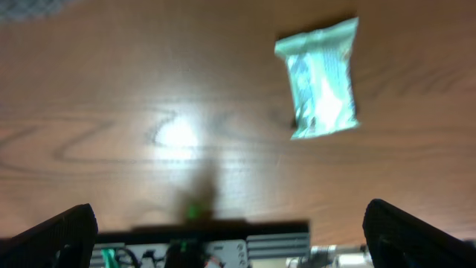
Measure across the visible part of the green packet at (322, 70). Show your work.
Physical size ≈ 11.6 cm
Endpoints: (315, 31), (334, 131)
Apparent size = √((334 − 315)² + (131 − 31)²) = 102 px
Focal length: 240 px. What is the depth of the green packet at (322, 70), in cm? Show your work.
Depth = focal length × physical size / apparent size = 240 × 11.6 / 102 = 27.3 cm
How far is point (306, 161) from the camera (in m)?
0.34
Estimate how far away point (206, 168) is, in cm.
35.2
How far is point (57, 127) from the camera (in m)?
0.33
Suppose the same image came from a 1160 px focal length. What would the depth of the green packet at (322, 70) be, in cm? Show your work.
Depth = focal length × physical size / apparent size = 1160 × 11.6 / 102 = 131.9 cm
